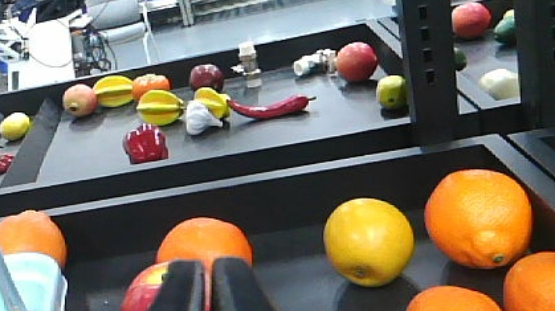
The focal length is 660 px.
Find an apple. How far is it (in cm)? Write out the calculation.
Position in the image: (356, 61)
Endpoints: (335, 61), (378, 61)
Apparent size = 378 − 335 = 43 px
Physical size ≈ 8.0 cm
Distance from the camera = focal length × physical size ÷ apparent size = 660 × 8.0 ÷ 43 = 122.8 cm
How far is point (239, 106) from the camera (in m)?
1.23
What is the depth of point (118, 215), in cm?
80.4
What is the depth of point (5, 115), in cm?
162.0
